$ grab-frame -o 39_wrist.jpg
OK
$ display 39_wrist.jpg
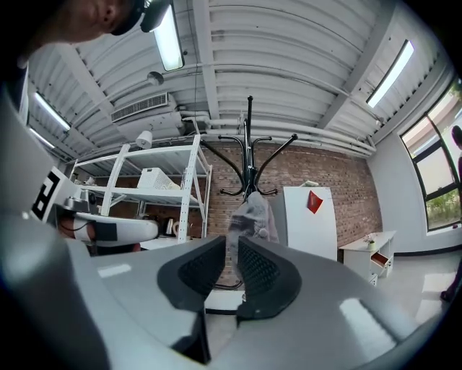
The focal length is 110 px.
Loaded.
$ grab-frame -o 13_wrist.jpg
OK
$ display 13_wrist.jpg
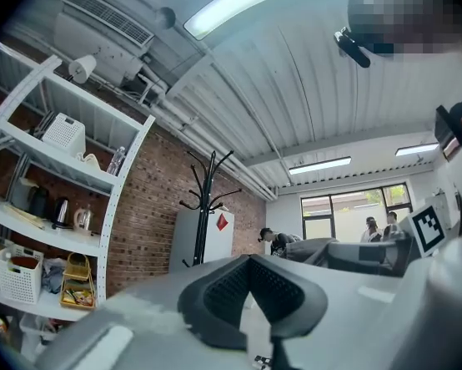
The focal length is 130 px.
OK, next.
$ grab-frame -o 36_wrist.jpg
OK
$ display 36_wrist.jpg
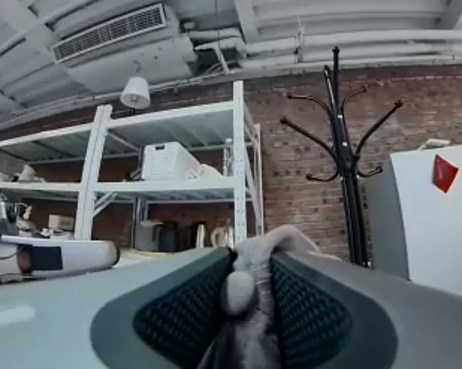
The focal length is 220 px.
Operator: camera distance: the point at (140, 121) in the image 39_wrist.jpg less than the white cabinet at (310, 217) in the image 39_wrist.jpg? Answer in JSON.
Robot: {"answer": false}
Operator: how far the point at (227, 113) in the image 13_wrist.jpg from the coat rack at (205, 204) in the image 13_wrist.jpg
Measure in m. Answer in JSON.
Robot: {"answer_m": 1.59}
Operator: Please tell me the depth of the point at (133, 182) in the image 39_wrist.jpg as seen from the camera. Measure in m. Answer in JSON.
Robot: {"answer_m": 1.46}
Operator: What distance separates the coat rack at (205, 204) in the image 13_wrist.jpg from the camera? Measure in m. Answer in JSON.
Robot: {"answer_m": 0.66}
